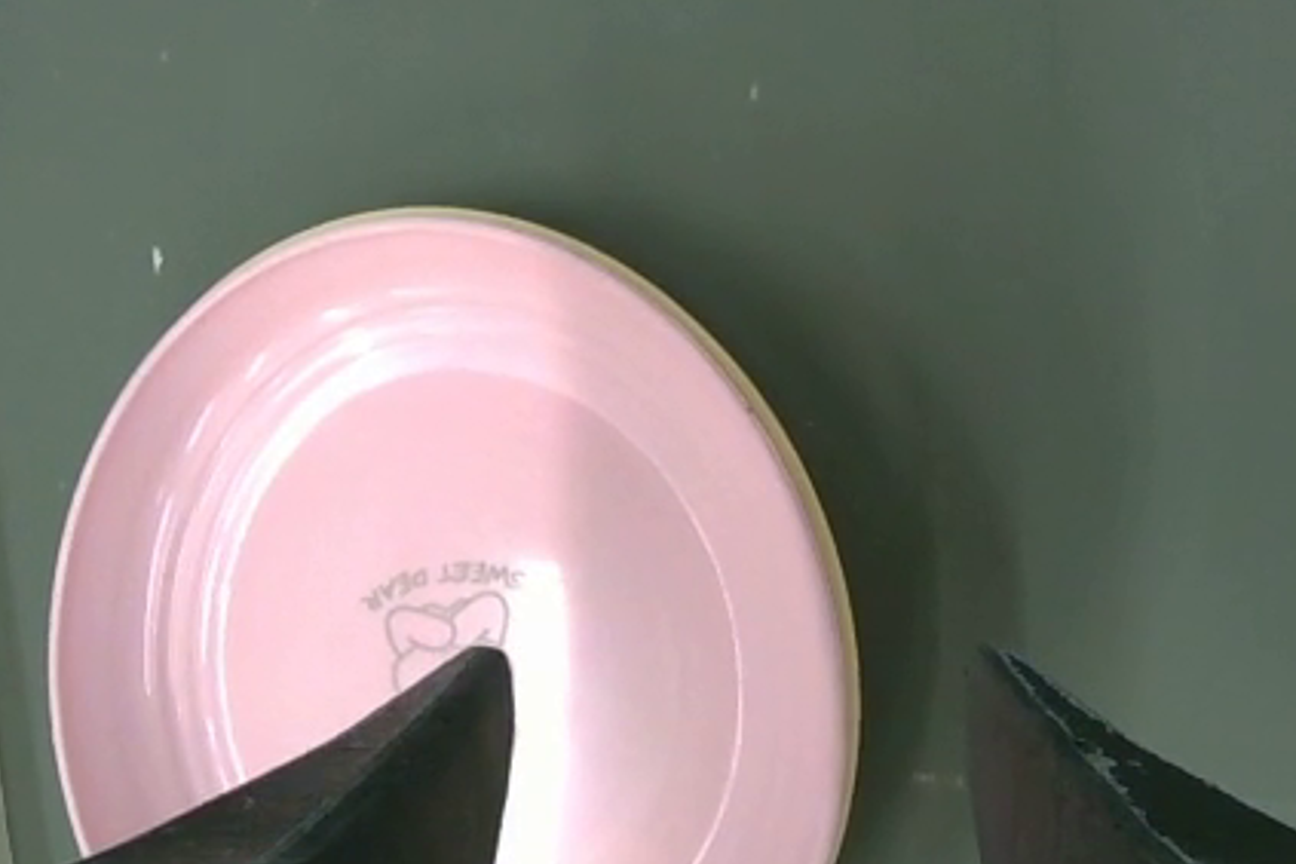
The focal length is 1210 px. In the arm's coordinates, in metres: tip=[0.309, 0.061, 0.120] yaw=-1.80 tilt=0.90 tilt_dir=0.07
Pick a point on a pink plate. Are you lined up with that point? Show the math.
Pink plate: at (430, 436)
Going straight down, the gripper lands at: (917, 597)
Gap right in the picture ~ -0.106 m
Gap up in the picture ~ 0.033 m
Picture right, in the arm's axes = (cos(yaw), sin(yaw)) = (cos(-1.80), sin(-1.80)) = (-0.227, -0.974)
Picture up, in the arm's axes = (-sin(yaw), cos(yaw)) = (0.974, -0.227)
Move = gap right * picture right + gap up * picture up = -0.106 * (-0.227, -0.974) + 0.033 * (0.974, -0.227) = (0.056, 0.096) m
Goal = tip + move = (0.309, 0.061) + (0.056, 0.096) = (0.365, 0.157) m
Distance to move = sqrt(0.056**2 + 0.096**2) = 0.111 m
Lined up (within 0.02 m)? 0.111 >= 0.02, so no
